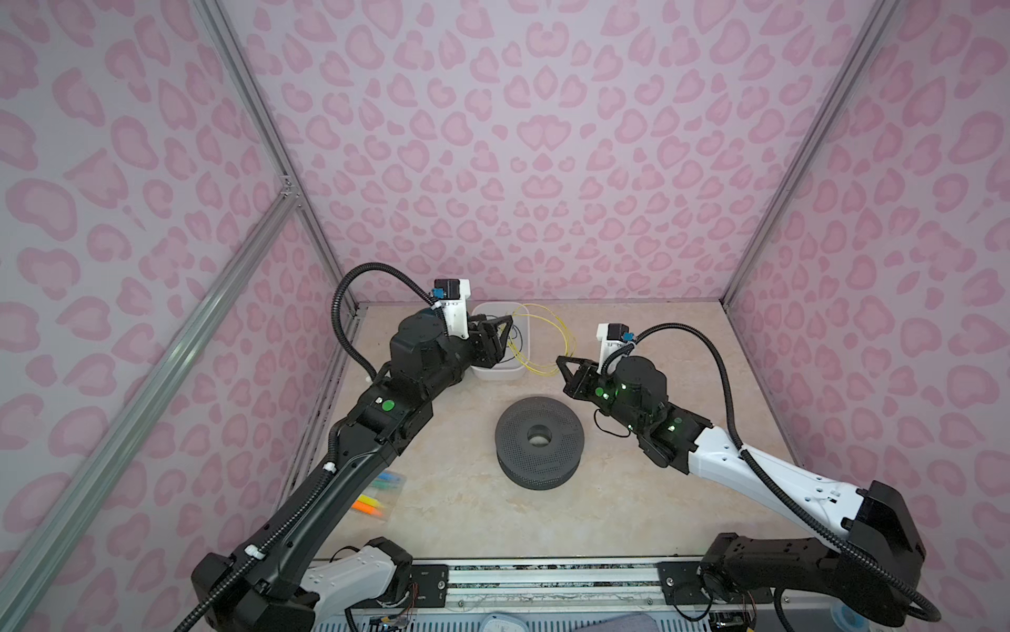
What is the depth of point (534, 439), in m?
0.935
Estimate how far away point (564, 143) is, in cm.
90.5
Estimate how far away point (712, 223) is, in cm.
106.0
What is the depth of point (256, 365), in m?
0.849
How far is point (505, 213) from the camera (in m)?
1.034
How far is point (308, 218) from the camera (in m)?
0.998
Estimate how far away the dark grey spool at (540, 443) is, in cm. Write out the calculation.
Real size ~ 20.1 cm
Endpoints: (494, 443), (585, 443)
Size in pixels = 585 - 494 = 91 px
Focal length ~ 390 px
Distance = focal length * real size / size in pixels = 390 * 20.1 / 91 = 86.1 cm
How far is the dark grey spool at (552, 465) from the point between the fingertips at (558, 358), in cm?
24.3
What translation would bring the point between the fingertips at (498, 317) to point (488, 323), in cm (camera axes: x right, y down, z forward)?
-1.0, 1.3, -8.9
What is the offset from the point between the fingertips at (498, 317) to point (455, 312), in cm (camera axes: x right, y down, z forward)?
-6.0, -0.4, -9.1
